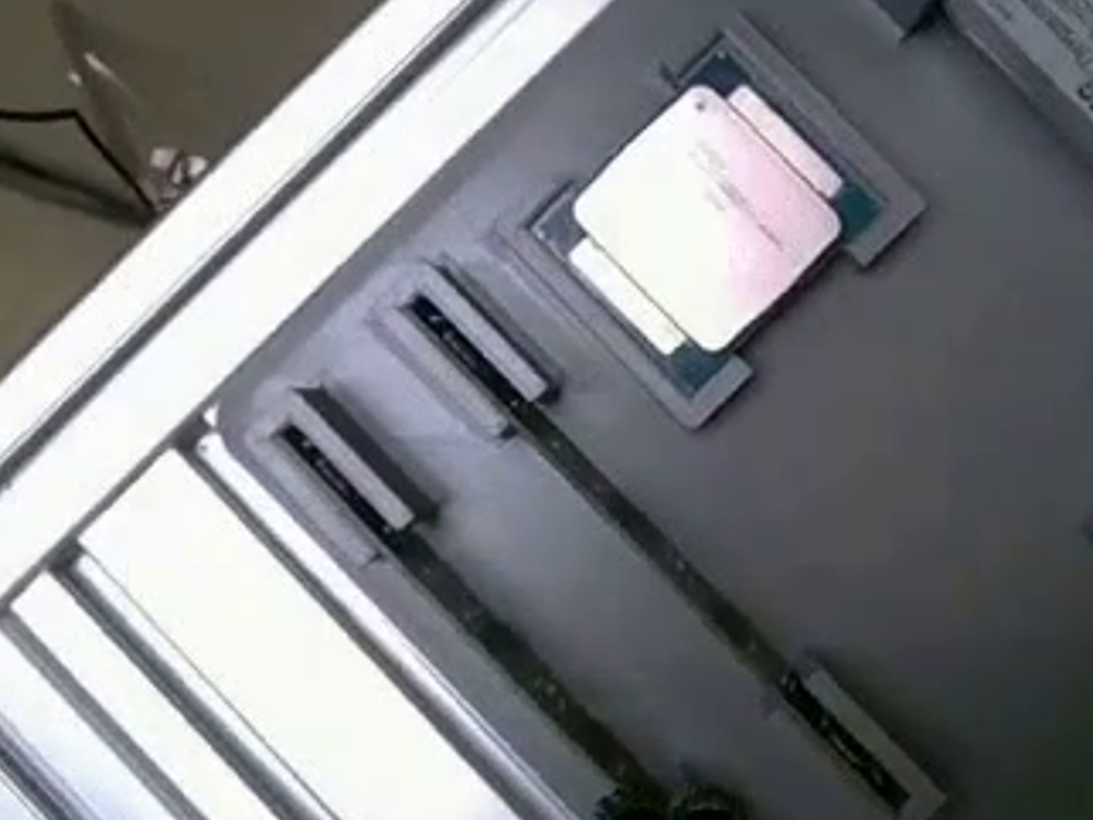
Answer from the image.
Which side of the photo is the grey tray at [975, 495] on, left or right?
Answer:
right
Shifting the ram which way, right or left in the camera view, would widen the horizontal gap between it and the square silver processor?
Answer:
left
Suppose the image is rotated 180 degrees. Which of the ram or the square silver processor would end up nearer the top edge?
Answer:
the ram
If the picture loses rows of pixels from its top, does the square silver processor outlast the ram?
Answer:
no
